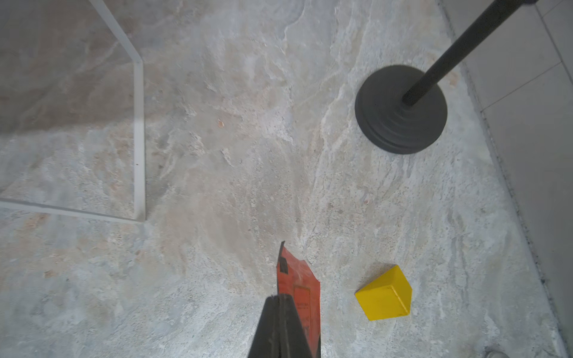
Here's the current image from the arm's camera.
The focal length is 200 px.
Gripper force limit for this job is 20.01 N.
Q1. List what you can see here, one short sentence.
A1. A yellow block, a dark stand with a pole, a thin white frame, and black and reddish gripper parts on a marbled surface.

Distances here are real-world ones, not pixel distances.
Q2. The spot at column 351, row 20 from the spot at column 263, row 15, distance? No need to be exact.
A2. ~129 mm

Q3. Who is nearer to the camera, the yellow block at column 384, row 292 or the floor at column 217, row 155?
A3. The yellow block

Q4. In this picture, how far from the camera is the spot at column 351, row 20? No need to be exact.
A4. ~295 mm

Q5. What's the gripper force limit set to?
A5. 20.01 N

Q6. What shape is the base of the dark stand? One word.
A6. Round

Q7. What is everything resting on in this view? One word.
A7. Floor

